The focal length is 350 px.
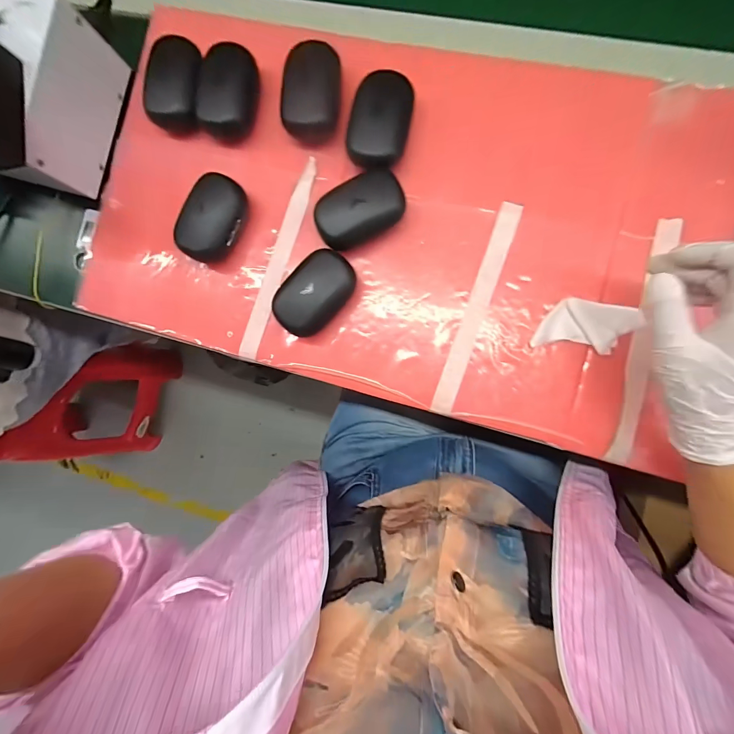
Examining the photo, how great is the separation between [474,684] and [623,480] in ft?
1.594

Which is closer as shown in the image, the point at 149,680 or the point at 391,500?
the point at 149,680

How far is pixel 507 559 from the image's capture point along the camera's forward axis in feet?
0.720

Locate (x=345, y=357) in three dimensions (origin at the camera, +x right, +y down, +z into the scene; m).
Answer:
(-0.022, -0.010, 0.355)

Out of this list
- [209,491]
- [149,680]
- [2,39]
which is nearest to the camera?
[149,680]

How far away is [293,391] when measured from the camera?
1.161 metres

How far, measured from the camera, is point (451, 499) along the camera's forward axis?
0.954 ft

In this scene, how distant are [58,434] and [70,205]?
29.51 inches

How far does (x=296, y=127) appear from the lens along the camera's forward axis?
340 mm

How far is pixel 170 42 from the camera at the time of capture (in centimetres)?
34.5

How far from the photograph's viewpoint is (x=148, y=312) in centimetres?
38.5

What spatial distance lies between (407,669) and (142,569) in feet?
0.754

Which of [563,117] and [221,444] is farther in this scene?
[221,444]

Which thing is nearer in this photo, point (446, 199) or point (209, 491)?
point (446, 199)

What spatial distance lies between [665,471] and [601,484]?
0.061 m

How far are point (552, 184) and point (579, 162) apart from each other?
28 millimetres

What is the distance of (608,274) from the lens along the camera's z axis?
12.41 inches

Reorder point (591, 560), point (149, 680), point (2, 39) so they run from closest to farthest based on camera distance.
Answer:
point (149, 680) < point (591, 560) < point (2, 39)

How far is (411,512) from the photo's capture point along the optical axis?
0.937 feet

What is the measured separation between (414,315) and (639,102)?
0.879 ft

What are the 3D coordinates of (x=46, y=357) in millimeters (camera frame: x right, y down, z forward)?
(-716, -22, 776)

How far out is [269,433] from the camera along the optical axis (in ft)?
3.900

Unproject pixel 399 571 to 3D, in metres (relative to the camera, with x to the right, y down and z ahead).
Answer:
(0.020, 0.127, 0.214)
